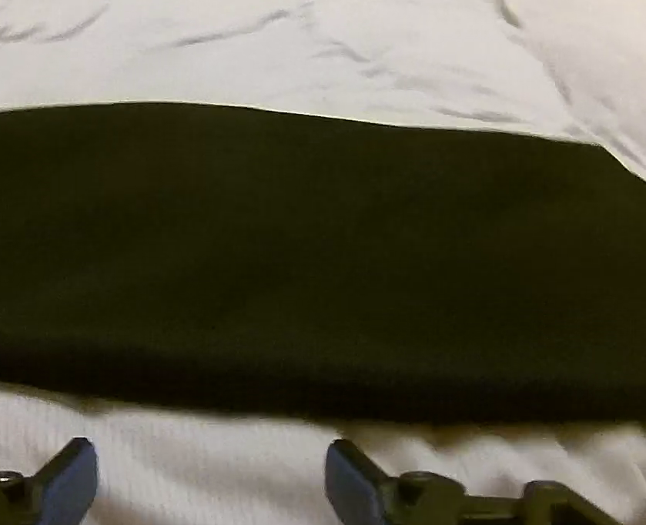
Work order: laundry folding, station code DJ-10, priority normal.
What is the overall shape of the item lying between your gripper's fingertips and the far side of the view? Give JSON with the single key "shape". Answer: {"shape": "long wide band"}
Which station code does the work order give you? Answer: The work order gives the station code DJ-10.
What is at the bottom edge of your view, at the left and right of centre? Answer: Those are the two fingers of my own gripper.
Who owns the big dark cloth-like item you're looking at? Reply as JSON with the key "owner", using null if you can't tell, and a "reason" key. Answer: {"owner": null, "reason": "The photo doesn't show who it belongs to."}
Which one's further back, the folded black garment at 222,267 or point 196,521? Answer in JSON. Answer: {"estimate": "folded black garment at 222,267"}
